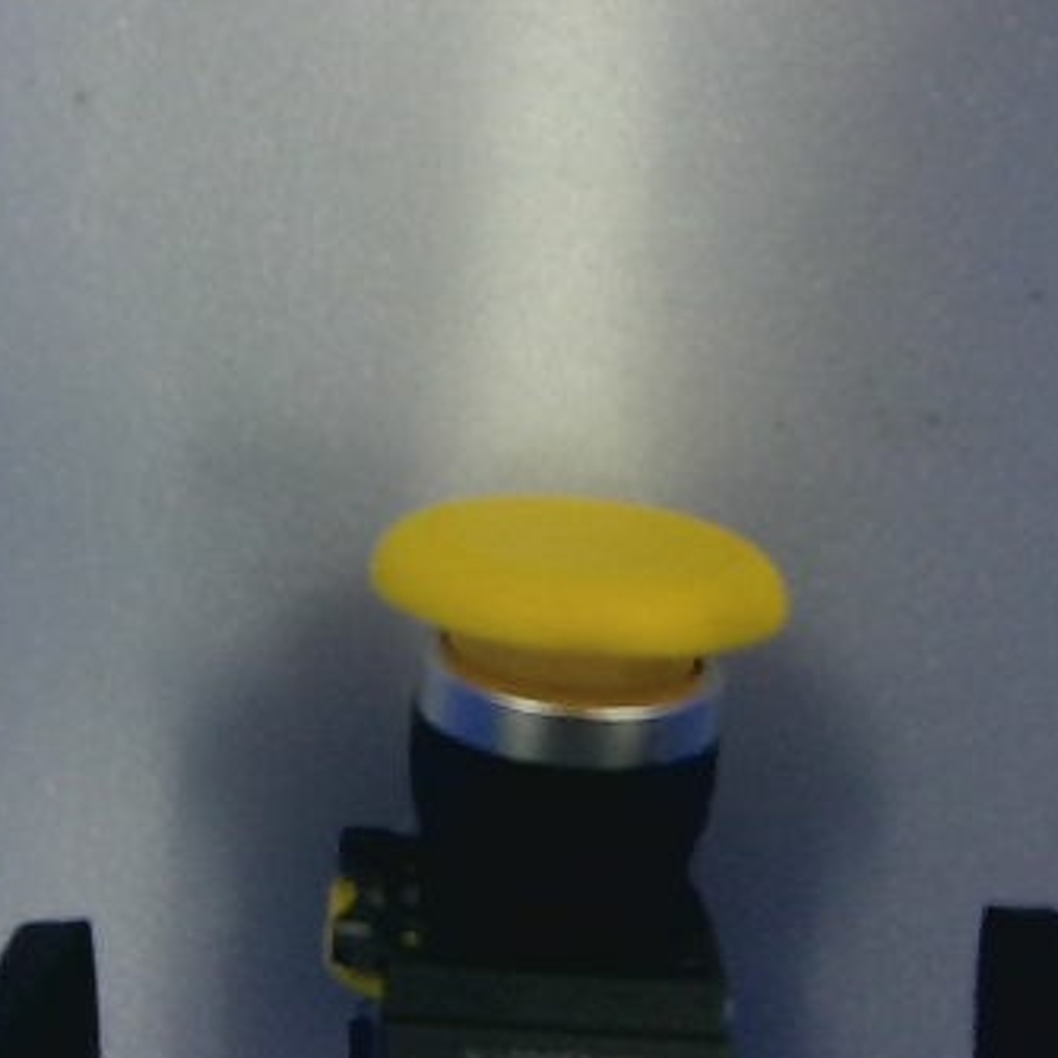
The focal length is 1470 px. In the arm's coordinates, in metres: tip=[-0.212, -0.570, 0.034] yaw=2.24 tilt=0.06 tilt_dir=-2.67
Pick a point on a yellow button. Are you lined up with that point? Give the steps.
Yellow button: pixel (524, 571)
Spot straight below the gripper: (529, 951)
Offset right in the picture ≈ -0.001 m
Offset up in the picture ≈ 0.044 m
Picture right, in the arm's axes = (cos(yaw), sin(yaw)) = (cos(2.24), sin(2.24)) = (-0.620, 0.784)
Picture up, in the arm's axes = (-sin(yaw), cos(yaw)) = (-0.784, -0.620)
Move = offset right × picture right + offset up × picture up = -0.001 × (-0.620, 0.784) + 0.044 × (-0.784, -0.620) = (-0.034, -0.028) m
New position = tip + move = (-0.212, -0.570) + (-0.034, -0.028) = (-0.246, -0.598) m
Distance to move = √((-0.034)² + (-0.028)²) = 0.044 m
Lined up (within 0.02 m)? 0.044 ≥ 0.02, so no
